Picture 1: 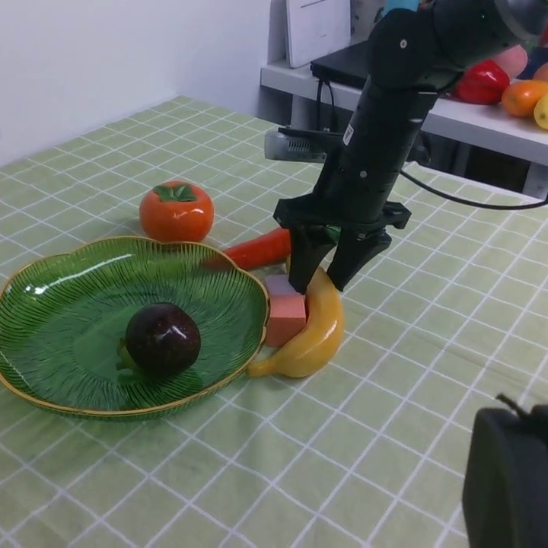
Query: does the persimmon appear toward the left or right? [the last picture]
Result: left
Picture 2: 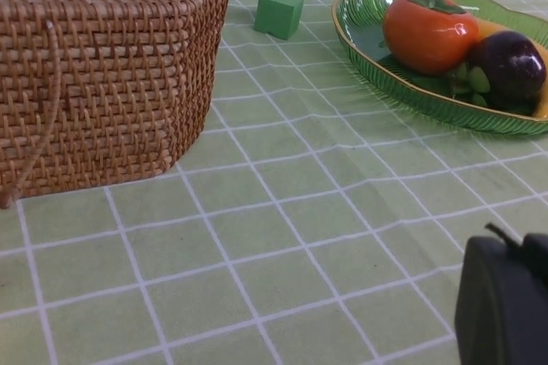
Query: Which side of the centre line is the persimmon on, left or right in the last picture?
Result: right
